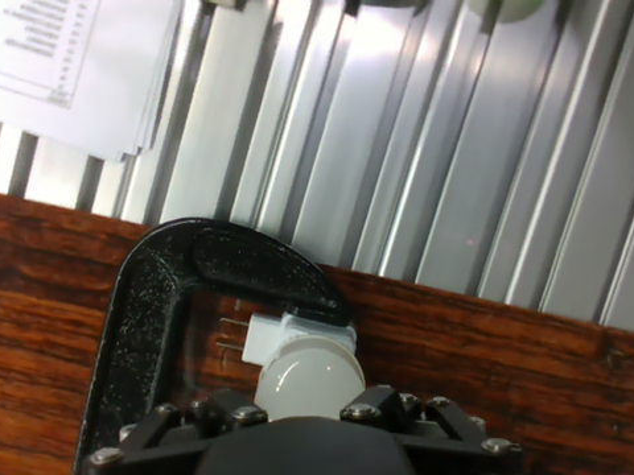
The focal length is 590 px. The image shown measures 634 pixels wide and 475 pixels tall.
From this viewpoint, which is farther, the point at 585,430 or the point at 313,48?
the point at 585,430

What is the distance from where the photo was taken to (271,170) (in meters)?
0.356

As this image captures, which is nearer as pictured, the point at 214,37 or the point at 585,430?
the point at 214,37

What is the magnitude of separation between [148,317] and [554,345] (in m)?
0.246

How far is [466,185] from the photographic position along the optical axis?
360 mm

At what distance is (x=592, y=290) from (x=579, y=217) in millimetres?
46

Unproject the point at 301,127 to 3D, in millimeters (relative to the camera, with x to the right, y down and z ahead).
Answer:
(-9, -66, 354)

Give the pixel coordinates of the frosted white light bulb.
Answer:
(304, 374)

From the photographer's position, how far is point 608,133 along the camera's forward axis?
0.358m

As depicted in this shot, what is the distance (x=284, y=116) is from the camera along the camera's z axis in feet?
1.157

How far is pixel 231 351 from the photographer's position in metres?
0.365

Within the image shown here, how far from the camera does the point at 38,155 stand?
1.153 feet

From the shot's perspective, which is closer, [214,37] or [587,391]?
[214,37]

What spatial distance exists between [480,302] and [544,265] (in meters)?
0.046

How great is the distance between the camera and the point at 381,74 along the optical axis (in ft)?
1.153

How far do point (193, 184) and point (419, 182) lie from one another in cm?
13.5

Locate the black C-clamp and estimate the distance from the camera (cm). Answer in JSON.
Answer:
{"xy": [148, 317], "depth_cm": 35.1}

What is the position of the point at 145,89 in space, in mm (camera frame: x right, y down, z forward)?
(-99, -86, 347)

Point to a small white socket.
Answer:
[284,334]

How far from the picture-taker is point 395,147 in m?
0.356
